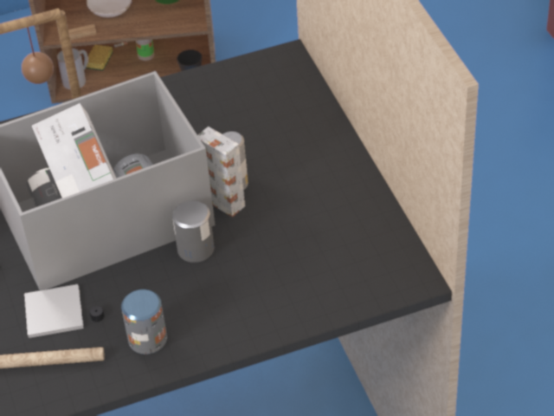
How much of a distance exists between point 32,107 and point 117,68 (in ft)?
1.021

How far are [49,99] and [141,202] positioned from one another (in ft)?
6.200

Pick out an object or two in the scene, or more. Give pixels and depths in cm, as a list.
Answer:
- tile [53, 311]: 274.4 cm
- box [73, 151]: 273.6 cm

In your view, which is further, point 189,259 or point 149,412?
point 149,412

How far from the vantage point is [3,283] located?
281.2cm

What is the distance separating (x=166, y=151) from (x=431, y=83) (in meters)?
0.749

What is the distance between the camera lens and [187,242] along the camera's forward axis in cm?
277.8

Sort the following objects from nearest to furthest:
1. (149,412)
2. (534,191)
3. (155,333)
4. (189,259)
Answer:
(155,333) → (189,259) → (149,412) → (534,191)

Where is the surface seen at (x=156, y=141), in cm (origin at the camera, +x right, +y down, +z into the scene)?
(-26.0, -14.3, 302.4)

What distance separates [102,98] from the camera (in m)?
2.877

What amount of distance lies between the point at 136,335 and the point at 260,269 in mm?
310

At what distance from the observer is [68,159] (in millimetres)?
2733

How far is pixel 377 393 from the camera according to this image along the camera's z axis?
3.568 meters

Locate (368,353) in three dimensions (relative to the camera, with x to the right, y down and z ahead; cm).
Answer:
(23.0, 36.5, 354.0)

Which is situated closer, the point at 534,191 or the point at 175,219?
the point at 175,219

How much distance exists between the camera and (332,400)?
3.675 meters

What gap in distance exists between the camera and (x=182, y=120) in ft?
9.212

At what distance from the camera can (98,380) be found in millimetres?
2635
